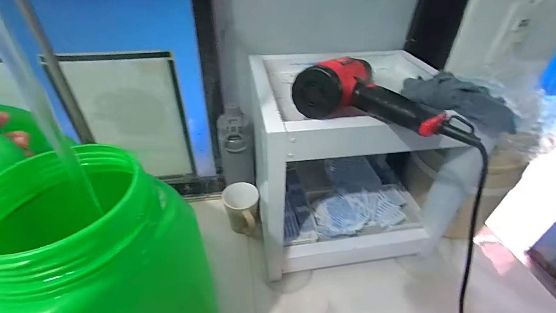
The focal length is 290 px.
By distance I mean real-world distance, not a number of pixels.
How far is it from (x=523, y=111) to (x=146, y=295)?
0.648 meters

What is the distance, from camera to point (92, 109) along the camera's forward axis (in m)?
0.567

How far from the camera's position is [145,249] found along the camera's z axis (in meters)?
0.211

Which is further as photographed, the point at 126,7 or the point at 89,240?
the point at 126,7

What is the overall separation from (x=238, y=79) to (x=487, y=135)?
46.7cm

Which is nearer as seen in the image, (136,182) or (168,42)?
(136,182)

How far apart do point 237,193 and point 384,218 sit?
1.056ft

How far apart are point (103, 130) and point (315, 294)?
55.1 cm

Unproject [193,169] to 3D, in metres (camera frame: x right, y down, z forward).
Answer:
(-0.212, 0.032, 0.716)

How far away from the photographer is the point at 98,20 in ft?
1.573

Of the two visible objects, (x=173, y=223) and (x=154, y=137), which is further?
(x=154, y=137)

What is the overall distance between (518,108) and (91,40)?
77.0 cm

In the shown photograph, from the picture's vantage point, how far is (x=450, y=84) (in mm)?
434

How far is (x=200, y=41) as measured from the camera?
536 millimetres

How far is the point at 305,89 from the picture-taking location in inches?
15.31

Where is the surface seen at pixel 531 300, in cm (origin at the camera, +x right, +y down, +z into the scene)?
(49.9, 28.3, 56.2)

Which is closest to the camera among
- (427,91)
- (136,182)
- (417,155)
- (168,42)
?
(136,182)

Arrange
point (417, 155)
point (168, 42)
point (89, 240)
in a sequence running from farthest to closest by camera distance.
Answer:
point (417, 155) > point (168, 42) > point (89, 240)

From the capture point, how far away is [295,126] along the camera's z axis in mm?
383

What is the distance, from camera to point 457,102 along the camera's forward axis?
0.411 m

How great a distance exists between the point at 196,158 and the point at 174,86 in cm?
18.5

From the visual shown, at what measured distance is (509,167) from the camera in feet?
1.760

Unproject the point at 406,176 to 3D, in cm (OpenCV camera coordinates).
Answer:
(32.4, 4.9, 71.7)
